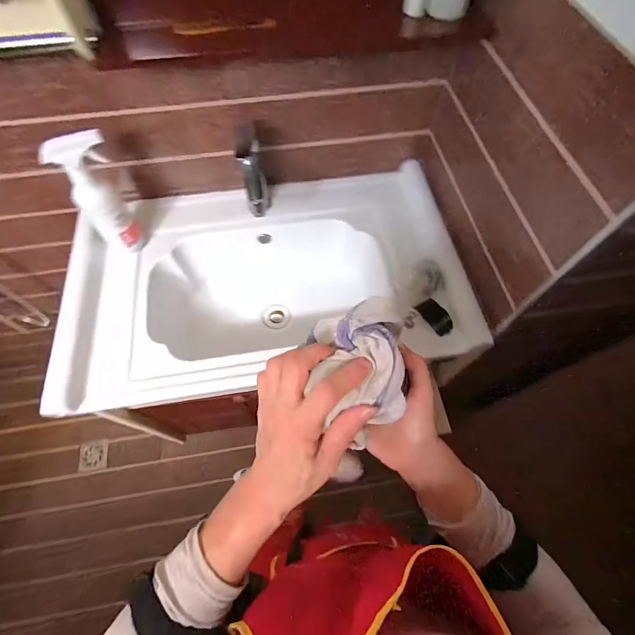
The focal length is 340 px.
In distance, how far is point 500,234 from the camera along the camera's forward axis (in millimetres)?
551

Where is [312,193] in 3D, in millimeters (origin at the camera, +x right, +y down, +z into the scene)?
(-11, -278, 769)

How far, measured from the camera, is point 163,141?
68.3 cm

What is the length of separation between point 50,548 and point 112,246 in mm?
1085

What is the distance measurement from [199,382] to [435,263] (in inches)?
20.00

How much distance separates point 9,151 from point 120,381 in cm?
45.5

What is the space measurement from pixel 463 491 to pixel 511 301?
0.358 m

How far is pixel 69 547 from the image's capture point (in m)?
1.124

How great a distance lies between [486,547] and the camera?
0.953 feet

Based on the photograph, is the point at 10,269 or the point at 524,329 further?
the point at 10,269

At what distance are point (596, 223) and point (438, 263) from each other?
0.297 meters

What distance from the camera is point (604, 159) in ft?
1.178

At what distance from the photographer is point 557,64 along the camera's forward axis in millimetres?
403

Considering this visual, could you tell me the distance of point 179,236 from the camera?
72.9cm

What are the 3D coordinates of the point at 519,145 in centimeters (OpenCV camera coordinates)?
(27.7, -23.6, 46.9)

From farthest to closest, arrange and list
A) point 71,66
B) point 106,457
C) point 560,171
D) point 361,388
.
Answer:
point 106,457
point 71,66
point 560,171
point 361,388

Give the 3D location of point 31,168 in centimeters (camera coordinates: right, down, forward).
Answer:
(-53.6, -27.8, 64.1)

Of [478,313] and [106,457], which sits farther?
[106,457]

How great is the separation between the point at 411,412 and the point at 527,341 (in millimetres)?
328

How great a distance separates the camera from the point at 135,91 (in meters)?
0.567

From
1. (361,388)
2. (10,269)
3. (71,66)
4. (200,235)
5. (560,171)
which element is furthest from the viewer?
(10,269)

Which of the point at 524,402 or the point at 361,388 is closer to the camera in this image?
the point at 361,388

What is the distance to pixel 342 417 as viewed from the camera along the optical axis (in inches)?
10.05
